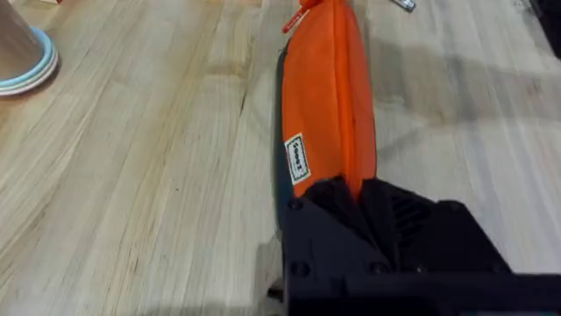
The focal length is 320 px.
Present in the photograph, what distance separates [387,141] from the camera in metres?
0.317

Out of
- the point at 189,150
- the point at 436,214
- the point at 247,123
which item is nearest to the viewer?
the point at 436,214

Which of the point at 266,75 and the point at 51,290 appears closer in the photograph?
the point at 51,290

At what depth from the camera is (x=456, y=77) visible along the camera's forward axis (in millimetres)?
370

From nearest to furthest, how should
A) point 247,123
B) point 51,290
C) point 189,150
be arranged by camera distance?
point 51,290 → point 189,150 → point 247,123

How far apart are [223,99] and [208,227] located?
5.20 inches

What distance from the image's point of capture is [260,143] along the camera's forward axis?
0.988 feet

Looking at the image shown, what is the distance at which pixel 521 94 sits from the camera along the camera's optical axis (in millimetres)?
368

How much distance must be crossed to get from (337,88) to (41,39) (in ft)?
0.953

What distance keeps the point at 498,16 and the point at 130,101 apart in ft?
1.585

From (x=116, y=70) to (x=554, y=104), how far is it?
0.483 m

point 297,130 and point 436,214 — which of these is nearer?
point 436,214

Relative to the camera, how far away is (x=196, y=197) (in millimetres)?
270

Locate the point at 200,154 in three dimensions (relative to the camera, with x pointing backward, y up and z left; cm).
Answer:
(-29.0, 0.6, 7.1)

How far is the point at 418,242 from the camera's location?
0.114 metres

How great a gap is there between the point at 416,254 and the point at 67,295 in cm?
23.7

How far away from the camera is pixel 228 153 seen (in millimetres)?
293

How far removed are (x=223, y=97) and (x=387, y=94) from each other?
0.575 feet

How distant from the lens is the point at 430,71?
371 mm

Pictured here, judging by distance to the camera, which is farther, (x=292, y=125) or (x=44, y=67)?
(x=44, y=67)

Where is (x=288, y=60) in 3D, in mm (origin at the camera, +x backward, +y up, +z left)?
(-291, 92, -10)

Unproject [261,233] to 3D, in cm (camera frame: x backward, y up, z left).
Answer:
(-26.1, -5.9, 1.3)

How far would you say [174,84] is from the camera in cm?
32.5
